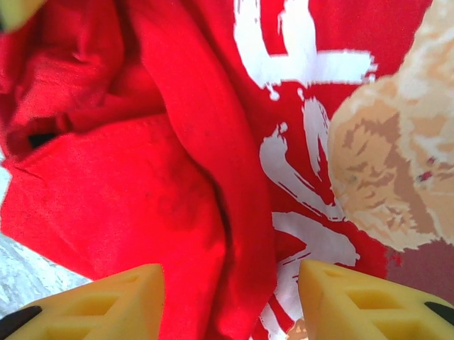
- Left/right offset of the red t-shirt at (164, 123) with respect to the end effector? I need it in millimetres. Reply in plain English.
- The left/right displacement of the red t-shirt relative to the tool tip is 28 mm to the left.
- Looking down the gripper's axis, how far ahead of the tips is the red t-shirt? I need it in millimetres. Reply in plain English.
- The along-axis distance from the fingertips to the red t-shirt works out to 49 mm.
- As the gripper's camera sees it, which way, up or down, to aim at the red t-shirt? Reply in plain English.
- Judging by the wrist camera, the tool tip reaches alignment with the red t-shirt by moving up.
